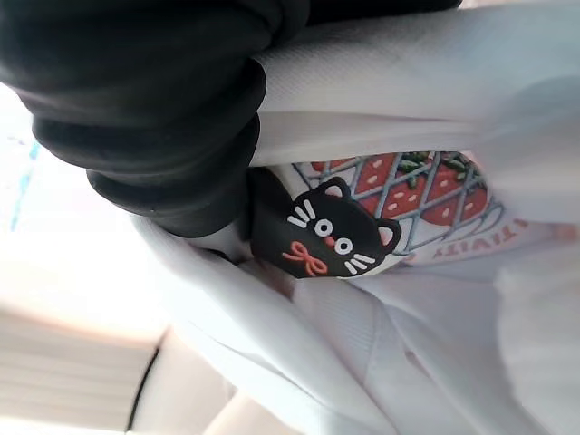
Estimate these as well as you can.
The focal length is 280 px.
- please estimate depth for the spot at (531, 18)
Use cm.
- about 7.0 cm
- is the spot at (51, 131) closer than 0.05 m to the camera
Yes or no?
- no
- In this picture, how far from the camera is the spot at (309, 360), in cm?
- about 9.7 cm
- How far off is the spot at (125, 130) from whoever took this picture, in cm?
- about 6.2 cm
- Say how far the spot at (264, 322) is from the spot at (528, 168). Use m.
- about 0.104 m
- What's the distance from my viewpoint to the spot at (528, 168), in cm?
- about 9.9 cm
